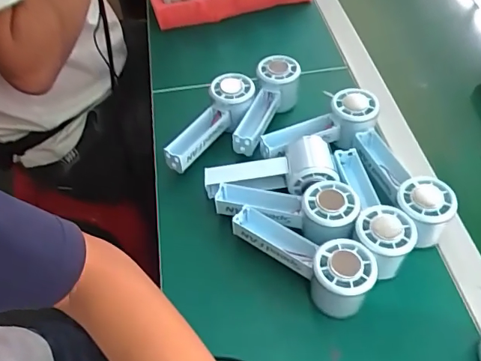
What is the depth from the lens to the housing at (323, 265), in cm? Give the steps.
Edge pixels: (242, 206), (359, 309)
Real span across the view ≈ 15.8 cm
Span in pixels = √((359 - 242)² + (309 - 206)²) = 156 px
Focal length ≈ 470 px
Distance from the camera = focal length · real span / span in pixels = 470 · 15.8 / 156 = 47.6 cm
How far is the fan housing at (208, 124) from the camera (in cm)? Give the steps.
Edge pixels: (245, 75), (175, 171)
Real span across the view ≈ 14.9 cm
Span in pixels = √((245 - 175)² + (171 - 75)²) = 119 px
Distance from the camera = focal length · real span / span in pixels = 470 · 14.9 / 119 = 58.8 cm
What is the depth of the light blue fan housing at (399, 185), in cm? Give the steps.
Edge pixels: (366, 130), (437, 243)
Real span across the view ≈ 15.1 cm
Span in pixels = √((437 - 366)² + (243 - 130)²) = 133 px
Distance from the camera = focal length · real span / span in pixels = 470 · 15.1 / 133 = 53.4 cm
